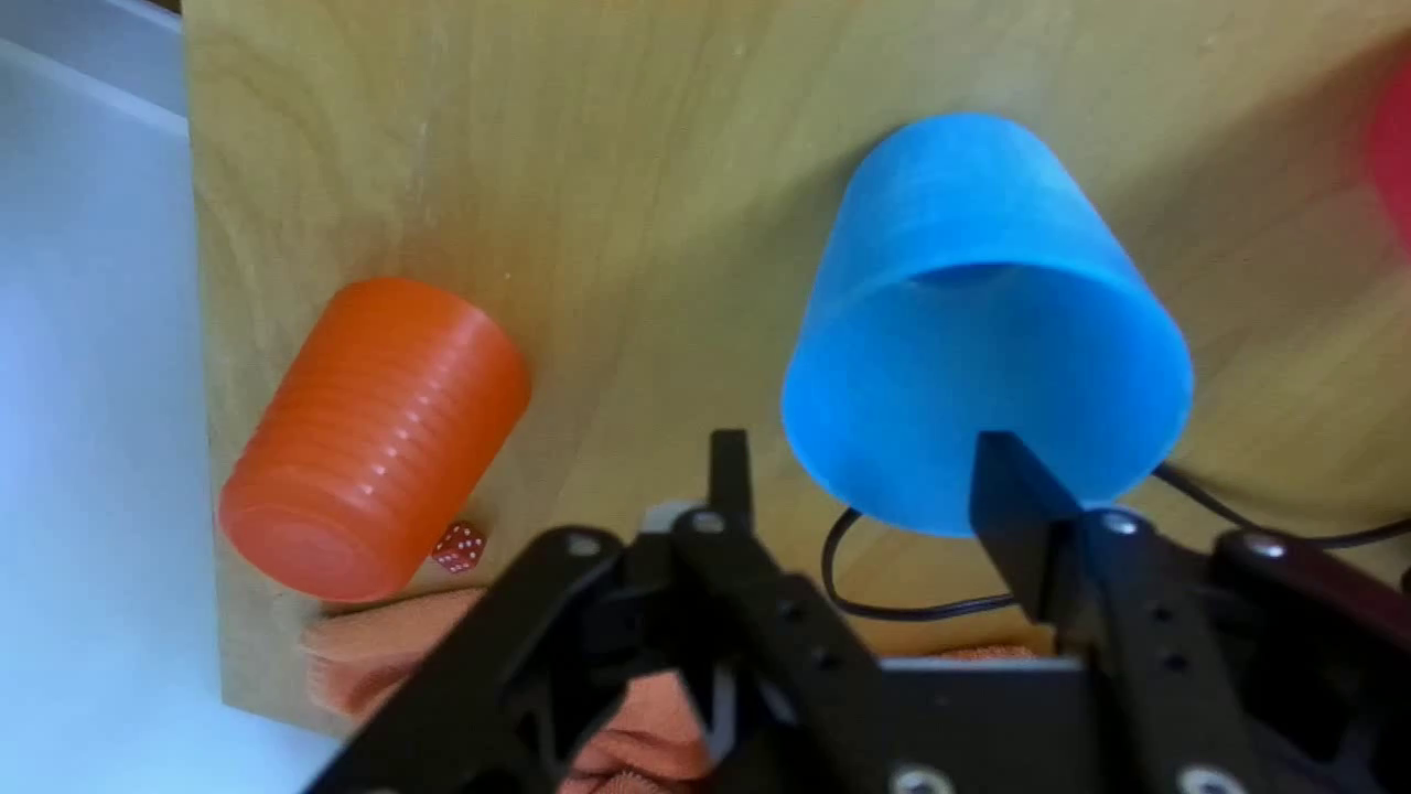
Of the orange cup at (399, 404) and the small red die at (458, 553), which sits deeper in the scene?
the small red die
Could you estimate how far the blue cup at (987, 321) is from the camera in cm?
approximately 22.4 centimetres
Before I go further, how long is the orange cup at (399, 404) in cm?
approximately 10.3 centimetres
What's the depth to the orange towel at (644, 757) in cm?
approximately 42.2 centimetres
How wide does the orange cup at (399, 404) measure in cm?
approximately 6.4 centimetres
